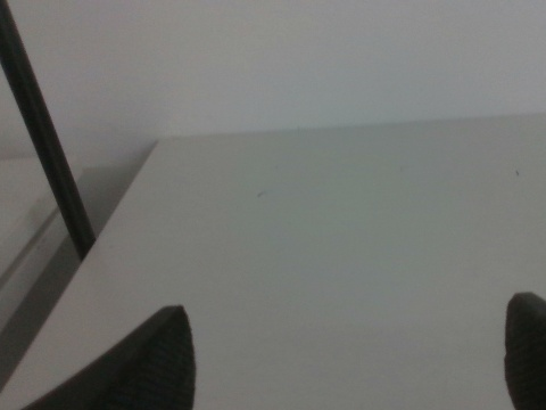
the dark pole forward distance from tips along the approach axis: 12.0 inches
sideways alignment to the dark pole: left 9.5 inches
